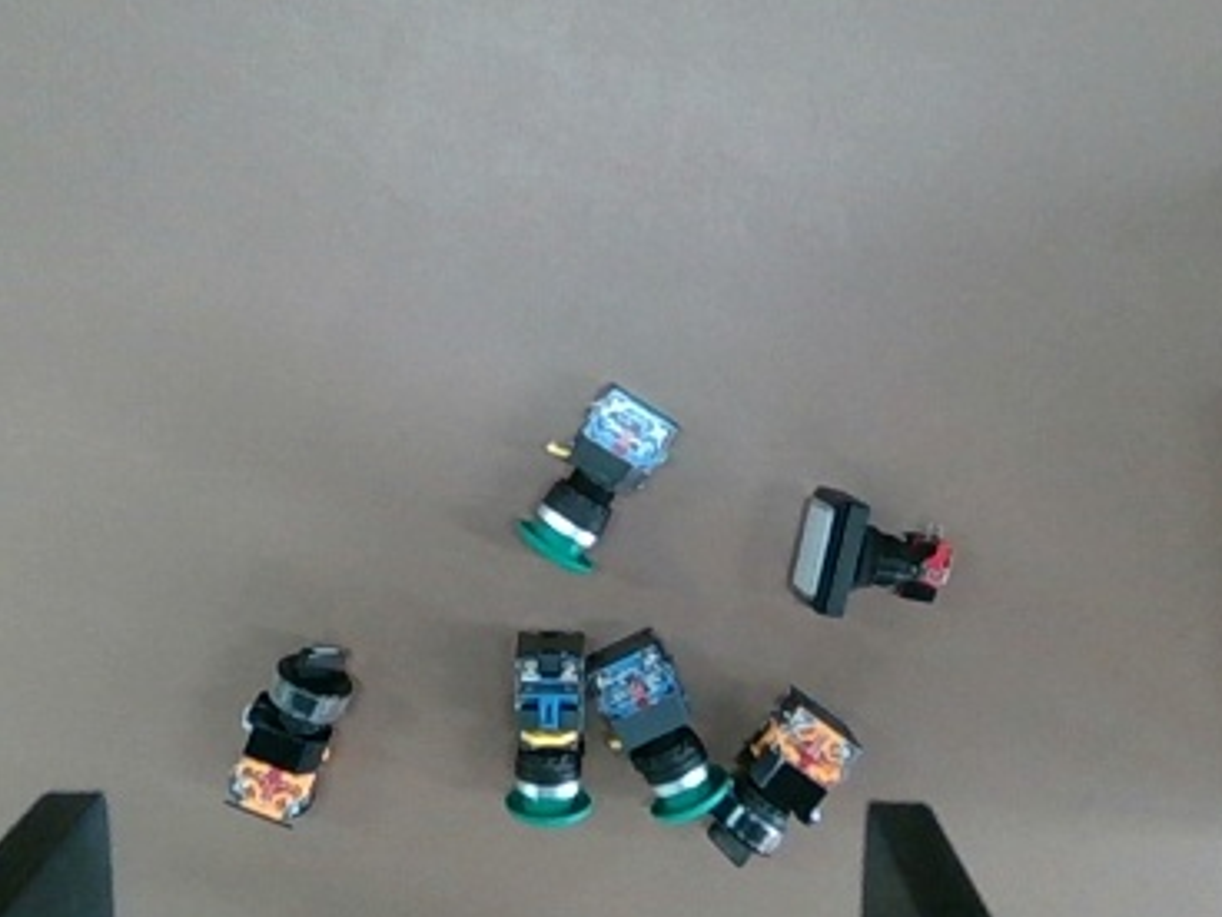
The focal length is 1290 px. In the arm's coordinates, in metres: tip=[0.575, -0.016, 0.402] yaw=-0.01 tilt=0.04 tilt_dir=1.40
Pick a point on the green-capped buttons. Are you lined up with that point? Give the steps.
Green-capped buttons: at (552, 715)
Spot straight below the gripper: (547, 433)
Offset right in the picture: about 0.001 m
Offset up in the picture: about -0.116 m
Picture right, in the arm's axes = (cos(yaw), sin(yaw)) = (cos(-0.01), sin(-0.01)) = (1.000, -0.010)
Picture up, in the arm's axes = (-sin(yaw), cos(yaw)) = (0.010, 1.000)
Move = offset right * picture right + offset up * picture up = 0.001 * (1.000, -0.010) + (-0.116) * (0.010, 1.000) = (0.000, -0.116) m
Goal = tip + move = (0.575, -0.016) + (0.000, -0.116) = (0.575, -0.132) m
Distance to move = sqrt(0.000^2 + (-0.116)^2) = 0.116 m
Lined up (within 0.02 m)? 0.116 >= 0.02, so no
